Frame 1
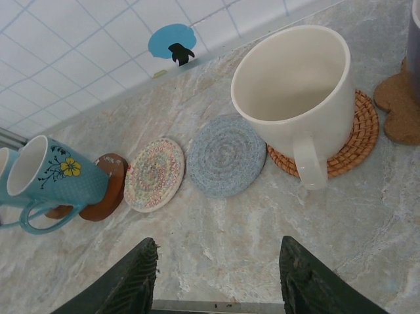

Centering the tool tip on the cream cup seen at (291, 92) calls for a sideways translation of 6.8 cm to the right.
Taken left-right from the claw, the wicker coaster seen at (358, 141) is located 12.8 cm to the right.
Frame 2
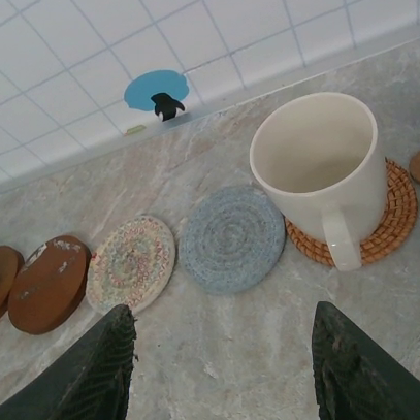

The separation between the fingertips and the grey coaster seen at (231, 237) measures 27.3 cm.
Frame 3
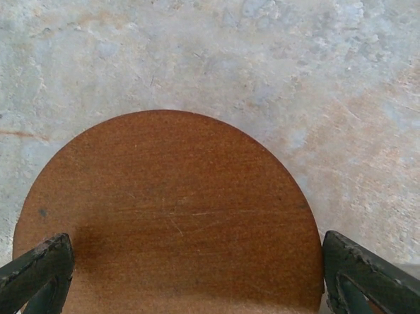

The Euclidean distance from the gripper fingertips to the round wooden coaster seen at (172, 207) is 1.6 cm.
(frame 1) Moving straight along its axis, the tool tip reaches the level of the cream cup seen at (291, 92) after 16.6 cm.
